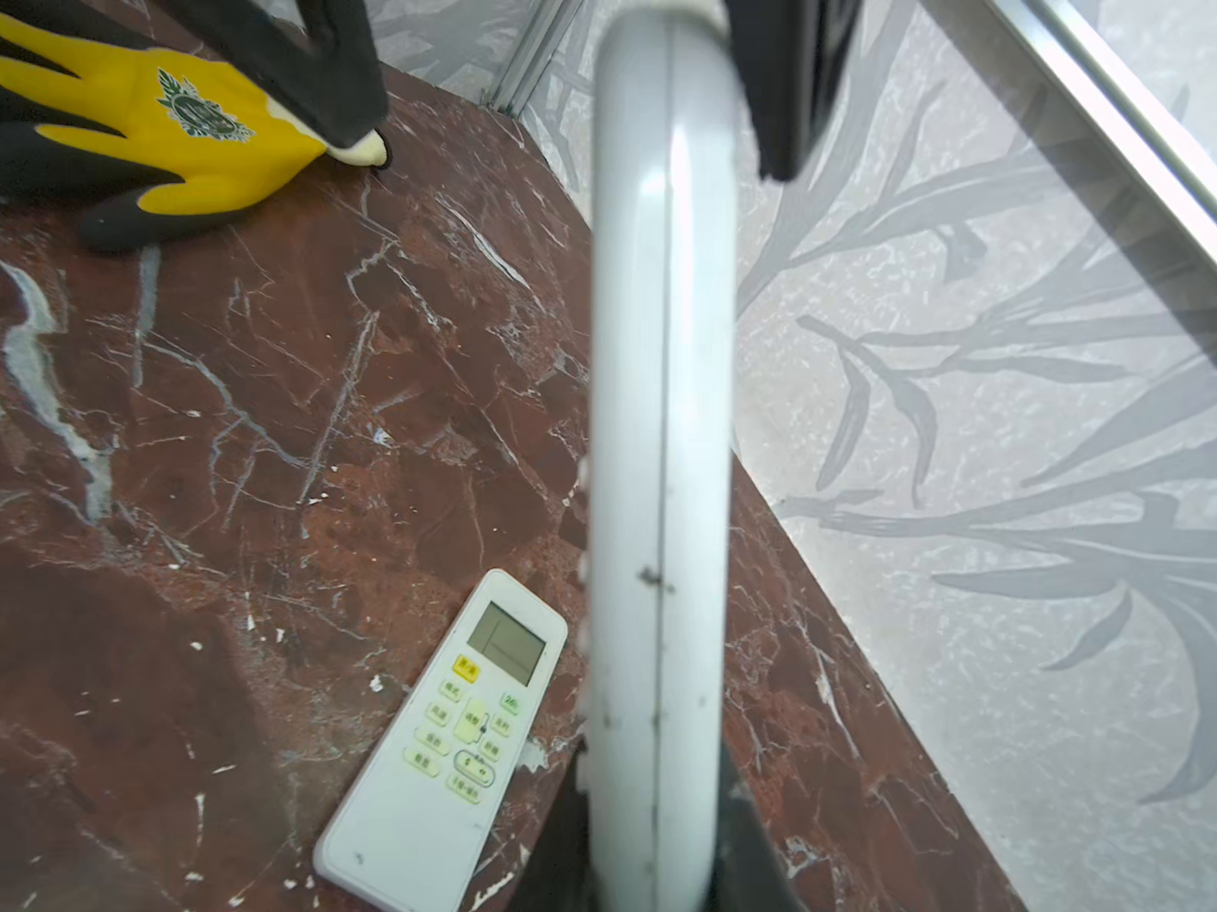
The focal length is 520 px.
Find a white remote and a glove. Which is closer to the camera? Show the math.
White remote: at (405, 836), depth ≈ 19.0 cm
Glove: at (97, 113), depth ≈ 24.2 cm
Depths: 19.0 < 24.2
Closer: white remote
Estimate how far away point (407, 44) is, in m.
0.572
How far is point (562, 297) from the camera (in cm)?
49.2
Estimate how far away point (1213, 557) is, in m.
0.409
